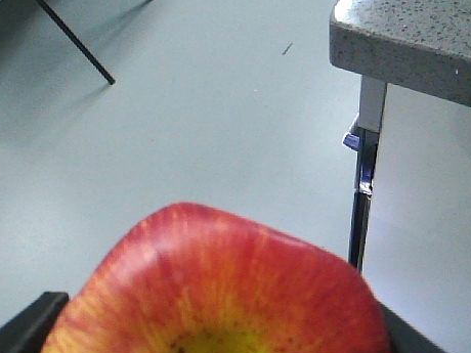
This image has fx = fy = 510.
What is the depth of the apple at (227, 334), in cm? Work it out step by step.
Physical size ≈ 6.0 cm
Opposite edges: (49, 334), (387, 334)
Apparent size = 387 − 49 = 338 px
Depth = focal length × physical size ÷ apparent size = 510 × 6.0 ÷ 338 = 9.1 cm
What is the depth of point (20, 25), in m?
1.704
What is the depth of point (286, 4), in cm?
150.5
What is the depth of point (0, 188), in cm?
141.3
